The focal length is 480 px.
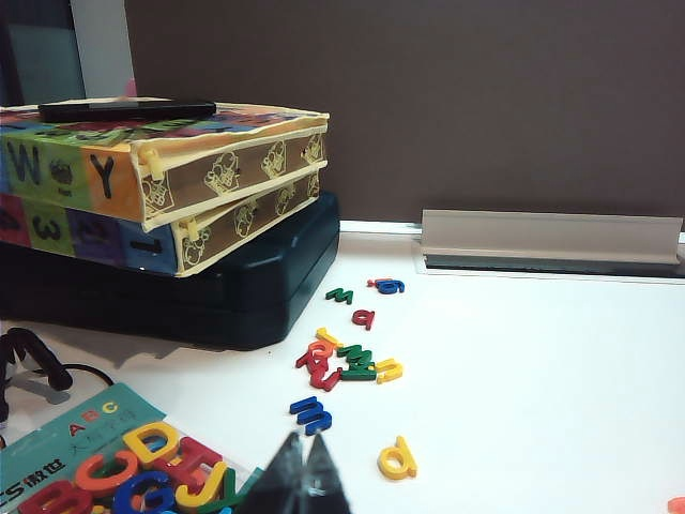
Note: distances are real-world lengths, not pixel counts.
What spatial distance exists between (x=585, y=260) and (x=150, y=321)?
56.7cm

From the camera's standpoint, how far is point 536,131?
0.68 m

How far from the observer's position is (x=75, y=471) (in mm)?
278

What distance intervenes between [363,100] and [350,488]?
519 millimetres

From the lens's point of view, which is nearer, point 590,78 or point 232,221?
point 232,221

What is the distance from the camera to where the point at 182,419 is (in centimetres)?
36.5

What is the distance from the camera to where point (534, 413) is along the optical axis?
380 millimetres

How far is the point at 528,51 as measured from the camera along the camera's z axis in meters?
0.64

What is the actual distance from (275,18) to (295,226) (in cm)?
31.3

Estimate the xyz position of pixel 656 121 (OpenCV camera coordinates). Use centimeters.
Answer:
(41.8, -18.8, 66.9)

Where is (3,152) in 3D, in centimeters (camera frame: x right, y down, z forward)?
(-27.8, -8.5, 39.0)

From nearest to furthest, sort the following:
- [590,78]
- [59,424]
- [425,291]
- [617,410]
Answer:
[59,424], [617,410], [425,291], [590,78]

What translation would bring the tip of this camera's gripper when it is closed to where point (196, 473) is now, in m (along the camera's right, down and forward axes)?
(-0.078, 0.083, 0.179)

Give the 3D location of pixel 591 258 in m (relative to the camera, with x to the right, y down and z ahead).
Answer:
(0.338, 0.000, 0.689)

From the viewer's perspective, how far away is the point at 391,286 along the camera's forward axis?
57.9 centimetres

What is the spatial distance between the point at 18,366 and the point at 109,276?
0.344 feet

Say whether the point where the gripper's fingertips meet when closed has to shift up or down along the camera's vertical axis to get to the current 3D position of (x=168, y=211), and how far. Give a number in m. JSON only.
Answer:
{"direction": "up", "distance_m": 0.073}

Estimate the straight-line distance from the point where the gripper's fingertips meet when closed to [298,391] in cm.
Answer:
31.4

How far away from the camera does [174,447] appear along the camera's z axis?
0.29 metres

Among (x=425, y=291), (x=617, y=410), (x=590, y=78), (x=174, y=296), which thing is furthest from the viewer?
(x=590, y=78)

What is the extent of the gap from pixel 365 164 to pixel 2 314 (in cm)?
47.7

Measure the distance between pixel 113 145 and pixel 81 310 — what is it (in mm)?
196

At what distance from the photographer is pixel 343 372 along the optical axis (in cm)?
41.5

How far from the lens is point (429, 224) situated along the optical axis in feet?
2.32

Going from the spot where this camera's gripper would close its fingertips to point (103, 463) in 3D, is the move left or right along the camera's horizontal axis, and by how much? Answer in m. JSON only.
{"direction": "left", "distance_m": 0.132}

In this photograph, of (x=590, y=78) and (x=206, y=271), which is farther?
(x=590, y=78)

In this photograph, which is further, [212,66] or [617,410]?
[212,66]
